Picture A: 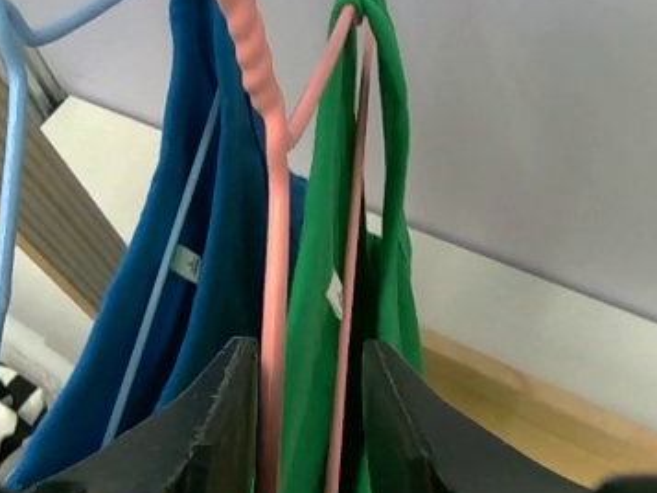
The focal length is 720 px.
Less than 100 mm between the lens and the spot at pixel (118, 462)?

Yes.

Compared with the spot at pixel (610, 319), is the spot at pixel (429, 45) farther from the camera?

No.

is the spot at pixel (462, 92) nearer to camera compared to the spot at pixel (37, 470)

No.

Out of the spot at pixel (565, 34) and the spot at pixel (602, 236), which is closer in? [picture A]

The spot at pixel (565, 34) is in front.

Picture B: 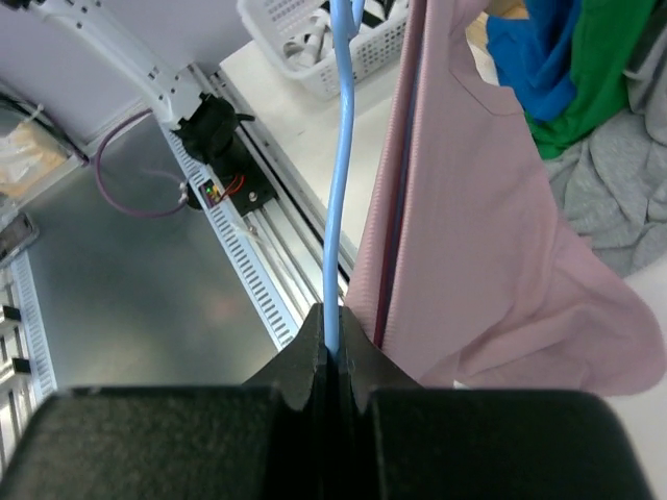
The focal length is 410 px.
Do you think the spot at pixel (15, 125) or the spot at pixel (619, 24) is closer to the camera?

It's the spot at pixel (619, 24).

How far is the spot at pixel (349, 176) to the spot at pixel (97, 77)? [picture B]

Roughly 537 mm.

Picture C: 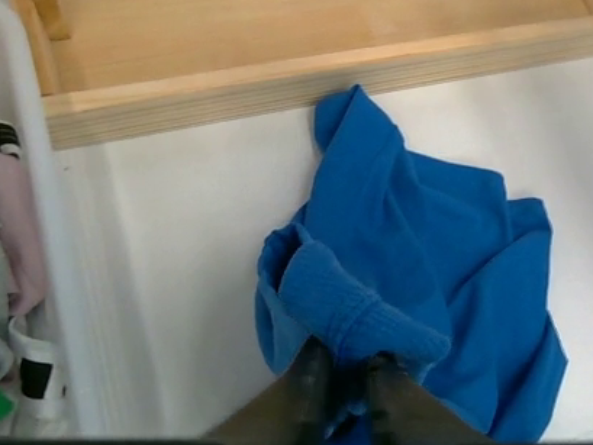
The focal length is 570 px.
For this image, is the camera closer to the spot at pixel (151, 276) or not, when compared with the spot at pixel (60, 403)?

No.

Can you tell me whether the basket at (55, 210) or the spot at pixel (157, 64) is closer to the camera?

I'd say the basket at (55, 210).

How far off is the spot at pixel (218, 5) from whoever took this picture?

I'd say 544 mm.

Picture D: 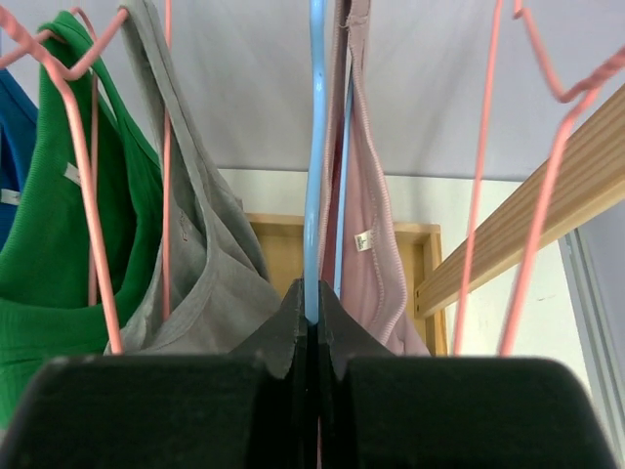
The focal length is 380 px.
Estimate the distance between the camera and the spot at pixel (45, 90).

Its depth is about 237 mm.

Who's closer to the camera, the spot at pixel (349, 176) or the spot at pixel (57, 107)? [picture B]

The spot at pixel (349, 176) is the nearer one.

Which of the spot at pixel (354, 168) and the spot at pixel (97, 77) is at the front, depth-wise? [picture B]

Pretty sure it's the spot at pixel (354, 168).

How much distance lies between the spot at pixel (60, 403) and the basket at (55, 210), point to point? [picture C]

Just about 121 mm.

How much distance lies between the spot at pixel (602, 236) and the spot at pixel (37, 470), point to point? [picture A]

It's about 475 mm.

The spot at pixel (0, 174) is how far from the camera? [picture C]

Close to 367 mm.

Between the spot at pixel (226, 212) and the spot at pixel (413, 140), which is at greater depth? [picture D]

The spot at pixel (413, 140), I'd say.

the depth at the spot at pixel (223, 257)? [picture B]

It's 644 mm away.

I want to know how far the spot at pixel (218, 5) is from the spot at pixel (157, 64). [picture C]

About 85 mm, straight-line.

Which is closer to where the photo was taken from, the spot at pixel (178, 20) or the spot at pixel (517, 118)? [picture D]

The closer one is the spot at pixel (178, 20).

